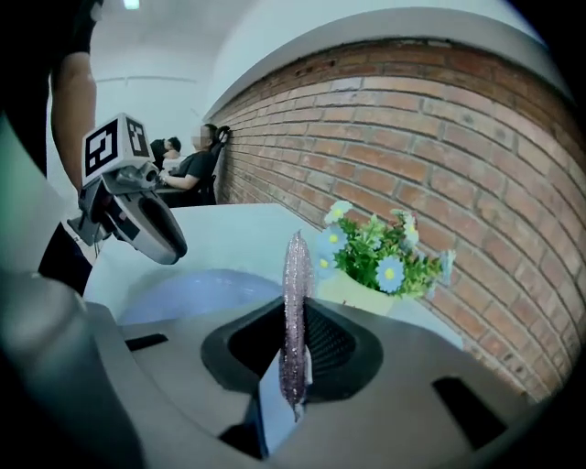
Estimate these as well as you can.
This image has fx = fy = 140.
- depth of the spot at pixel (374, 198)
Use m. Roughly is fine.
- 0.33 m.
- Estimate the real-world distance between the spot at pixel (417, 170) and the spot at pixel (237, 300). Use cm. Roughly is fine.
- 44 cm.
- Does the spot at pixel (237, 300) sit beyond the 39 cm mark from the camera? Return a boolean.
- False
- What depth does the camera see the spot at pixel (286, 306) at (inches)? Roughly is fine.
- 4 in.
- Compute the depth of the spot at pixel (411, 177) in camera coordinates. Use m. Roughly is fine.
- 0.26 m.
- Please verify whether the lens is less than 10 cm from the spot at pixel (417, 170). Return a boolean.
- False
